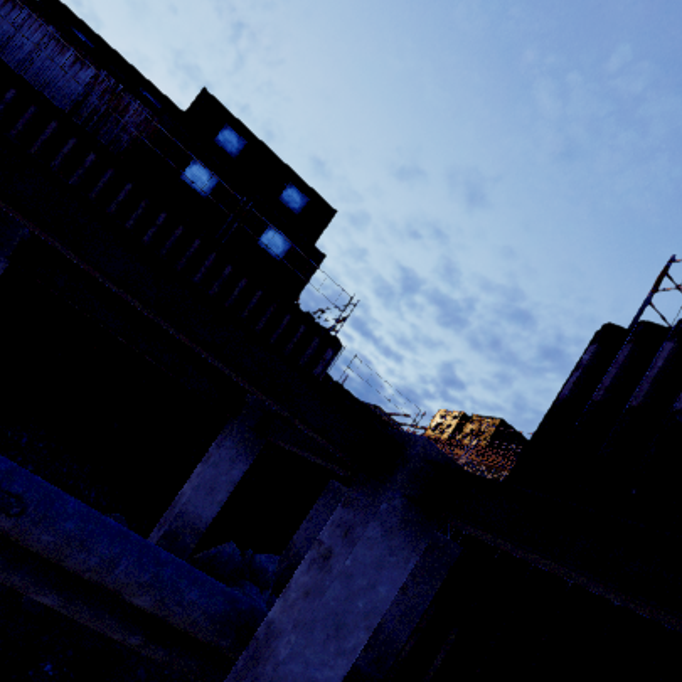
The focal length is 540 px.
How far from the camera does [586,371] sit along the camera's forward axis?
753cm

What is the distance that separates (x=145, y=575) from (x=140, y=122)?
13557mm

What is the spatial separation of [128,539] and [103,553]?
12.8 inches

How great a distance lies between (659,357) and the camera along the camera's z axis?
6776 millimetres

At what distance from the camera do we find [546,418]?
740 cm

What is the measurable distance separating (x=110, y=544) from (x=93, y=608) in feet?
3.63

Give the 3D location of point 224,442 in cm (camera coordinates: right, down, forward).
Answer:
(-203, 175, 893)

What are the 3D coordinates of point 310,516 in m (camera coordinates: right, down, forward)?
(-0.94, 5.19, 15.34)

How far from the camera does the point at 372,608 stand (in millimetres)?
4437

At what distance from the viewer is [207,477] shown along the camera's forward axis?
8758 millimetres

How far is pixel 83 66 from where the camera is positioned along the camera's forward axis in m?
14.7

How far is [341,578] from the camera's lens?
431 centimetres

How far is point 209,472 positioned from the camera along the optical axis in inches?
345

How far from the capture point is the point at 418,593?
10.5 meters

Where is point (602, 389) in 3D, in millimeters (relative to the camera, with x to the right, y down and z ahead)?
(3139, 655, 7059)
